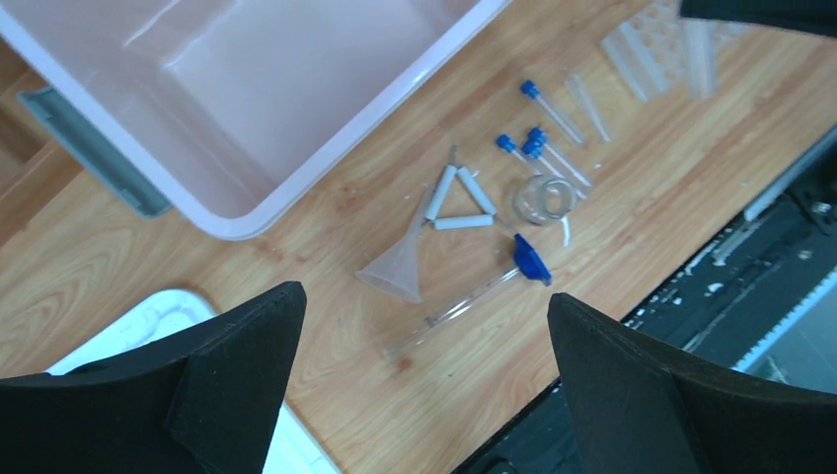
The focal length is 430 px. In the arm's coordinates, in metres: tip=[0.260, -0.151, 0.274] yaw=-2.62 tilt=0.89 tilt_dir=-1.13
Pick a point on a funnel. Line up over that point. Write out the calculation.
Funnel: at (391, 274)
Where the gripper would land: (401, 264)
Error right in the image: about -0.008 m
Error up in the image: about -0.008 m
Image right, in the arm's axes = (cos(yaw), sin(yaw)) = (cos(-2.62), sin(-2.62)) = (-0.867, -0.498)
Image up, in the arm's axes = (-sin(yaw), cos(yaw)) = (0.498, -0.867)
Move = error right * image right + error up * image up = -0.008 * (-0.867, -0.498) + (-0.008) * (0.498, -0.867) = (0.003, 0.011) m
Goal = tip + move = (0.260, -0.151) + (0.003, 0.011) = (0.263, -0.140) m
Length of the move = sqrt(0.003^2 + 0.011^2) = 0.011 m
Lined up before the move (within 0.02 m)? 0.011 < 0.02, so yes
